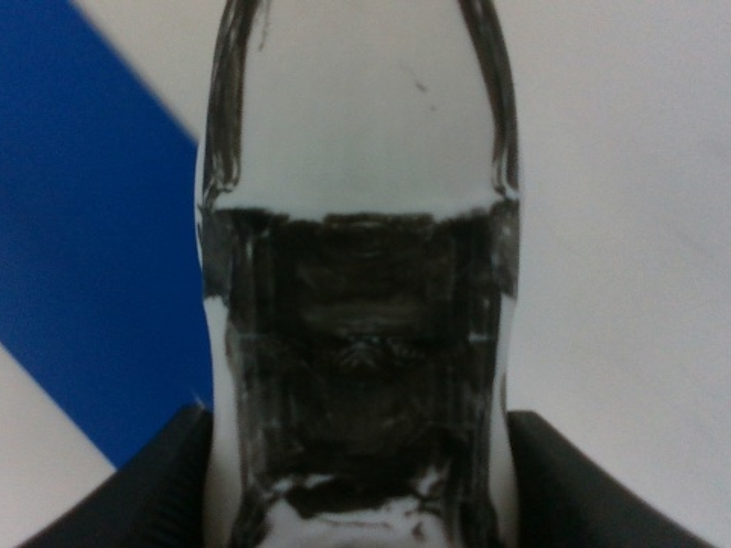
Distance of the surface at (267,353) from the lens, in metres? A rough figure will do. ~0.08 m.
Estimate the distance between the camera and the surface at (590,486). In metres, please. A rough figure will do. ~0.09 m.
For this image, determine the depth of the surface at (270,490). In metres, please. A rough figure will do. ~0.08 m.
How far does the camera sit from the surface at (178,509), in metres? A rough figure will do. ~0.09 m.
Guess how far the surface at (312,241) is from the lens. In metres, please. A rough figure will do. ~0.08 m.
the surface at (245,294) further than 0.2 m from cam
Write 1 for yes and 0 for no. 0
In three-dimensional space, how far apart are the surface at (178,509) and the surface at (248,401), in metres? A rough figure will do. ~0.02 m.
